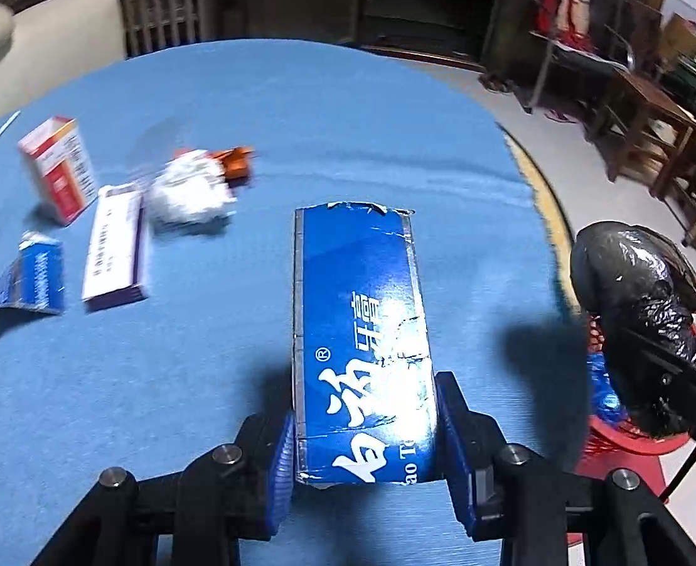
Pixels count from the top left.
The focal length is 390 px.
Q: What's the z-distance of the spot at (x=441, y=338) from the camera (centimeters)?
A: 22.8 cm
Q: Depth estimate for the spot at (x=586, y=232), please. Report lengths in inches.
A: 6.5 in
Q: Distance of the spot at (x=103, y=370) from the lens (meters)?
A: 0.200 m
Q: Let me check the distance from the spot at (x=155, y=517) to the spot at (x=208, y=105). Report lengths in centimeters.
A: 45.4 cm
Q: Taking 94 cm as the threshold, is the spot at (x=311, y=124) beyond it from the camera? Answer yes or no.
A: No
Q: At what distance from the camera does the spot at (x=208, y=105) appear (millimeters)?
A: 410 mm
